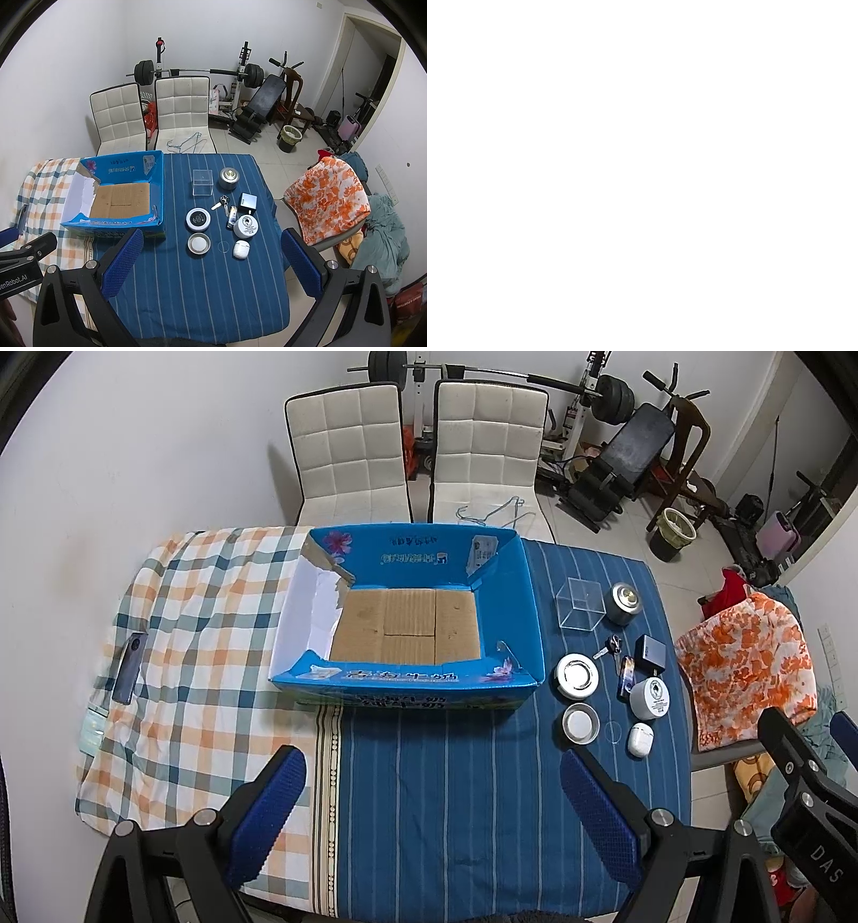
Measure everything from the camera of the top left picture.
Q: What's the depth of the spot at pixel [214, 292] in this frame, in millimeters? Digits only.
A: 367
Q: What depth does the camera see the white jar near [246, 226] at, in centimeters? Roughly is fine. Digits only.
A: 46
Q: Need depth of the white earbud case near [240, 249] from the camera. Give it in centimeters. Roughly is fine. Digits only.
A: 44
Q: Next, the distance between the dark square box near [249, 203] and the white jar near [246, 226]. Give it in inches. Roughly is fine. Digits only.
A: 4
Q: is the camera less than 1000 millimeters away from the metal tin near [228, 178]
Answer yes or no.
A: Yes.
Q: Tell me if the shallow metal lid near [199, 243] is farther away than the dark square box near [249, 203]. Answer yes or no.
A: No.
